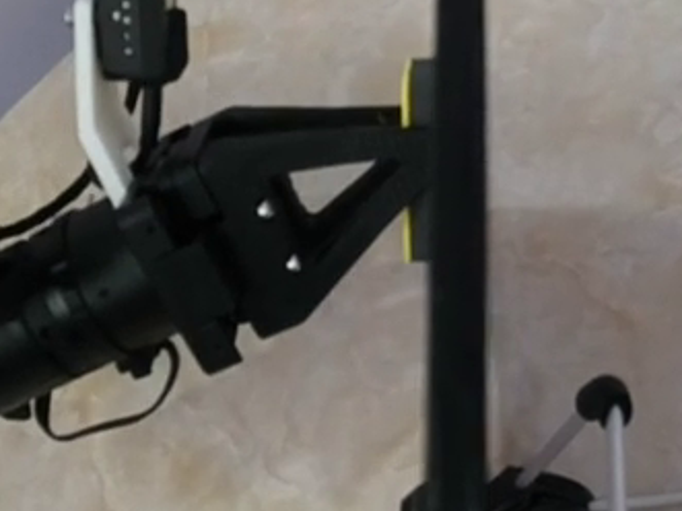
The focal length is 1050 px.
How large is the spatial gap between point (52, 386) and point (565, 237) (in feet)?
0.713

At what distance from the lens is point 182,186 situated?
0.341 meters

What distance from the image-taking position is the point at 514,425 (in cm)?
41.2

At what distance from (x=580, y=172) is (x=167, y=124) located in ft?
0.833

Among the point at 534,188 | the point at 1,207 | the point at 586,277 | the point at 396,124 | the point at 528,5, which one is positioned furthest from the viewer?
the point at 1,207

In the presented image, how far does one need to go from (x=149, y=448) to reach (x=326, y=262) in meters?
0.190

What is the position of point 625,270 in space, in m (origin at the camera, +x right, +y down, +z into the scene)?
(0.116, 0.006, 0.419)

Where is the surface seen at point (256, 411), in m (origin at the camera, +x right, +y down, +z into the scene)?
(-0.039, 0.071, 0.477)

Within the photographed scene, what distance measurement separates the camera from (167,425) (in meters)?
0.498

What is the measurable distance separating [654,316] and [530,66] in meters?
0.147

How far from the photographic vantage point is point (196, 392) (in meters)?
0.499

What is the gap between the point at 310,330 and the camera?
482 mm

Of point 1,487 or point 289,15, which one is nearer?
point 1,487

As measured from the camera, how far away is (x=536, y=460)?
398 mm

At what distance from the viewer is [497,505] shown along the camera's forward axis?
38.2cm

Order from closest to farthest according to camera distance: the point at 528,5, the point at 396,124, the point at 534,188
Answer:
the point at 396,124, the point at 534,188, the point at 528,5

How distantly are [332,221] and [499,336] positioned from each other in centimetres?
11.0

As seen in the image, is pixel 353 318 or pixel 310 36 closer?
pixel 353 318

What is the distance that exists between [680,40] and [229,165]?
0.232 meters

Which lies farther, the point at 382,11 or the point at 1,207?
the point at 1,207

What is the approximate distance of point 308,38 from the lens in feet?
1.886

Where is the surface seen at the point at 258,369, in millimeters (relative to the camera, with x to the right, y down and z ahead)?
(-38, 53, 487)

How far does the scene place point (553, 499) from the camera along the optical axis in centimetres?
38.0
